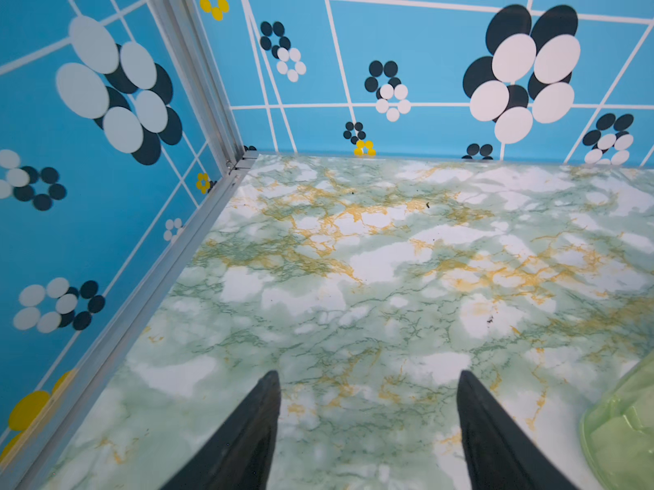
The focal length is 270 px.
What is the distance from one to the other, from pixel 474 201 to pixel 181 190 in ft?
1.36

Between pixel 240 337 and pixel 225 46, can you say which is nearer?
pixel 240 337

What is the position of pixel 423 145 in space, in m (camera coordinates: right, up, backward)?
(0.164, 0.157, -0.437)

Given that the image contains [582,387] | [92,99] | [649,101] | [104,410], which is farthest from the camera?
[649,101]

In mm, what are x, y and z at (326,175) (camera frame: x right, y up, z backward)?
(2, 97, -404)

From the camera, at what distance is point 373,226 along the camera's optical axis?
33.0cm

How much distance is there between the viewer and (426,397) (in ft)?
0.69

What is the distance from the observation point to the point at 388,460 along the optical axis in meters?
0.19

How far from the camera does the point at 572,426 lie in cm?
18.4

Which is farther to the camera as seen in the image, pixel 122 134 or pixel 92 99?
pixel 122 134

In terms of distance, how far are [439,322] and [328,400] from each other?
114mm

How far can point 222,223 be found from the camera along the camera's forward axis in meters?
0.36

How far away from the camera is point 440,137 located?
423 millimetres

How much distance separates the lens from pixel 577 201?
31.9 cm

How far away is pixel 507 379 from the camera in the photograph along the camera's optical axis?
209mm

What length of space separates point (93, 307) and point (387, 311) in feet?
1.01

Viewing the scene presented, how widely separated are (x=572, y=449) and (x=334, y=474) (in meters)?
0.17

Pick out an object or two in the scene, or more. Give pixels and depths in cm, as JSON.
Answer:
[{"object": "marbled table", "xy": [381, 276], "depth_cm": 28.5}]
